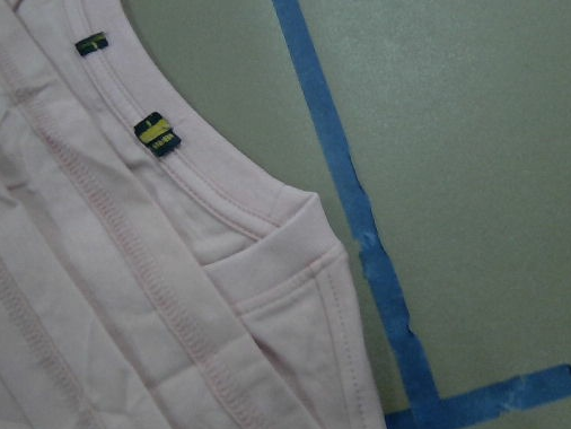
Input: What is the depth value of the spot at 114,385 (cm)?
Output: about 17.7 cm
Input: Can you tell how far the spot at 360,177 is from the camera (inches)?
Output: about 7.5 in
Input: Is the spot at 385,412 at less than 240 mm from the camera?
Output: yes
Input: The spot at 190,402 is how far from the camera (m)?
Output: about 0.174 m
